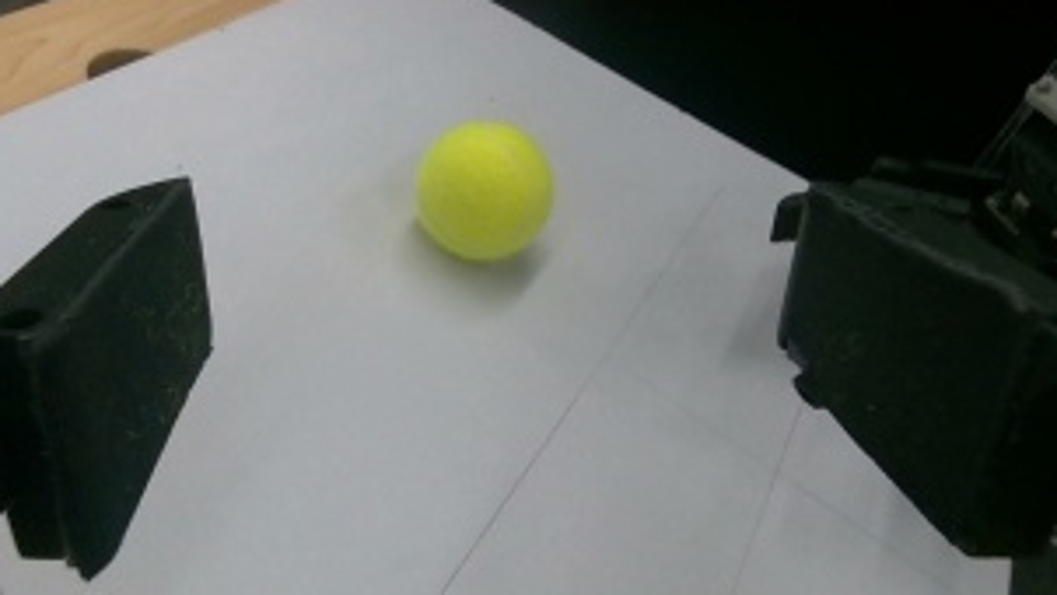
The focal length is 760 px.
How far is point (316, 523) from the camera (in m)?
0.274
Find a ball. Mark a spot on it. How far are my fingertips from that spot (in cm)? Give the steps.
Where the fingertips would meet: at (480, 257), depth ≈ 10.8 cm
Ball: at (488, 190), depth ≈ 34.1 cm
Forward = object depth - fingertip depth = 34.1 - 10.8 = 23.3 cm
Right of the fingertips ≈ 1.4 cm
Down from the fingertips ≈ -4.0 cm
Straight-line distance = sqrt(forward^2 + right^2 + down^2) = sqrt(23.3^2 + 1.4^2 + (-4.0)^2) = 23.7 cm
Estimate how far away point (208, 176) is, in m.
0.379
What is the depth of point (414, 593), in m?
0.267
